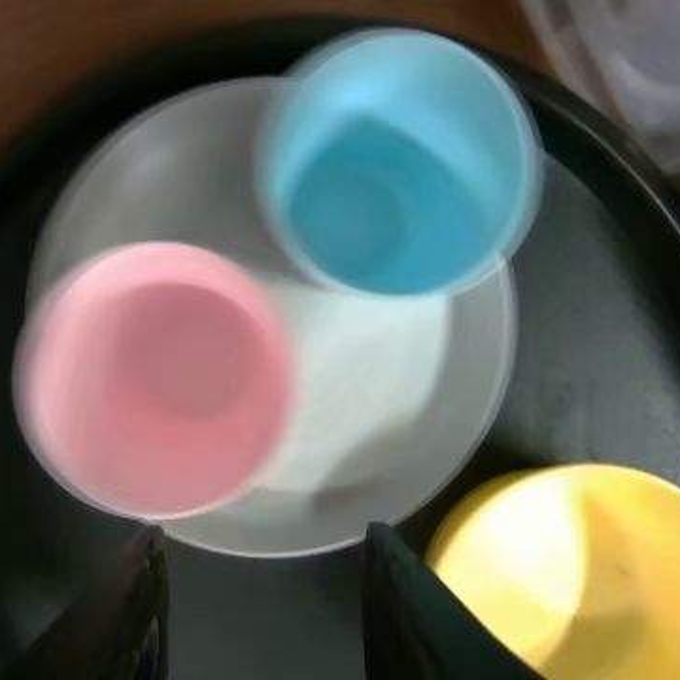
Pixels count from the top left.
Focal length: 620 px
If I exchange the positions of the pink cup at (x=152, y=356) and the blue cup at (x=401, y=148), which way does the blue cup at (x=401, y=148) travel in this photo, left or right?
left
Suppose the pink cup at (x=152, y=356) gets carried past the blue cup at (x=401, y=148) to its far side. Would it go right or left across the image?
right
